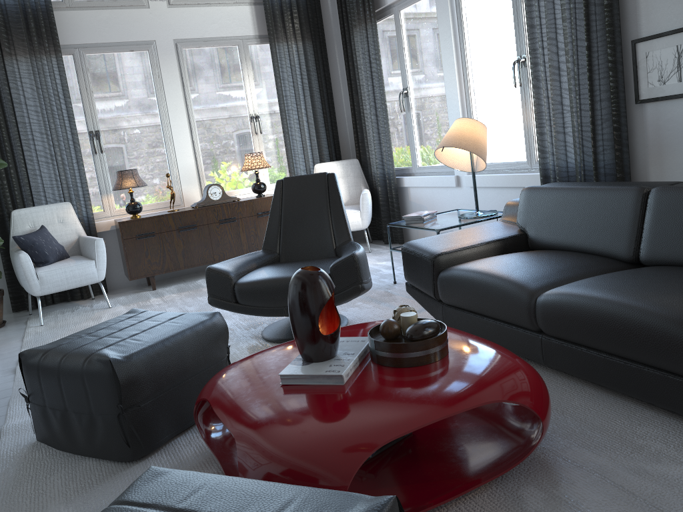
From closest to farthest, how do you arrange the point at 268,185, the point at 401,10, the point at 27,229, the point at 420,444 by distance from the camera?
the point at 420,444
the point at 27,229
the point at 401,10
the point at 268,185

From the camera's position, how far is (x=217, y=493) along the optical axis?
1.07 m

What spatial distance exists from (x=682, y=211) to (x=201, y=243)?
145 inches

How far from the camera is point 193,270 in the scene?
5.45 m

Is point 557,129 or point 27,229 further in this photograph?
point 27,229

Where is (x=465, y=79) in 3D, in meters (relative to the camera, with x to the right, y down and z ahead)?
(0.92, -1.13, 4.35)

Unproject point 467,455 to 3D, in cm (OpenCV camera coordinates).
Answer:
(37, 65, 173)

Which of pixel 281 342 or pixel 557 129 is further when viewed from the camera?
pixel 557 129

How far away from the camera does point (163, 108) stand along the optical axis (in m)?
5.22

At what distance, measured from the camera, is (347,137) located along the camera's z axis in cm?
603

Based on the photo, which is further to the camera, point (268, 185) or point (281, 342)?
point (268, 185)

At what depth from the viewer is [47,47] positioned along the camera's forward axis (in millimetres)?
4696

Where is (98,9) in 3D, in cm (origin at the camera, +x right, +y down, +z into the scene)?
(-204, -187, 496)

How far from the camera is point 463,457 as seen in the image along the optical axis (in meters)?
1.72

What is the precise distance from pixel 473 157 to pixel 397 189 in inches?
67.4

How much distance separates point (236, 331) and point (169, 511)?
2362 mm

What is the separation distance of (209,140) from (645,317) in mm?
4400

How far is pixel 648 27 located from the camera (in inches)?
117

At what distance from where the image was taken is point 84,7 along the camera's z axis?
16.1 feet

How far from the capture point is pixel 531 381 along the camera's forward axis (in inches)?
64.3

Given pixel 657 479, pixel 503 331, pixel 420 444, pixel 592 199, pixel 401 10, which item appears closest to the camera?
pixel 657 479

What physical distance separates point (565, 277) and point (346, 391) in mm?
1122

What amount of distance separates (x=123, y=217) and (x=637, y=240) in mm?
4127
